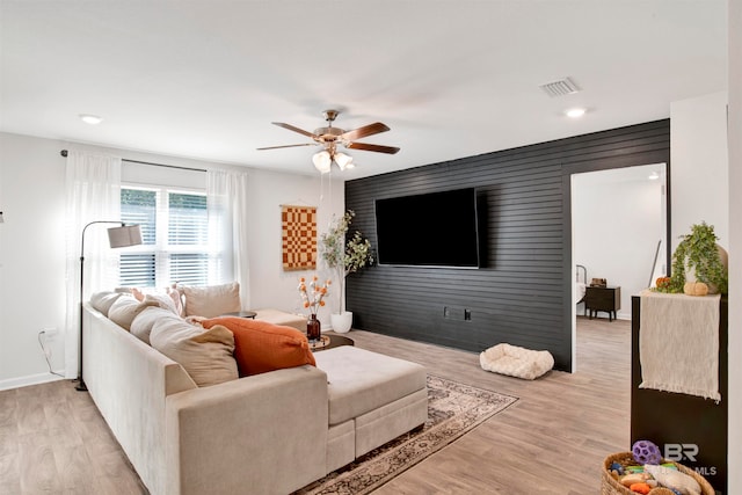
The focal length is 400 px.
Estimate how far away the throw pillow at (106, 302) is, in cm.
349.0
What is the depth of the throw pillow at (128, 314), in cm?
283.8
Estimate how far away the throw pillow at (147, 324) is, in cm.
250.0
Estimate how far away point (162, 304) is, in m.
4.164
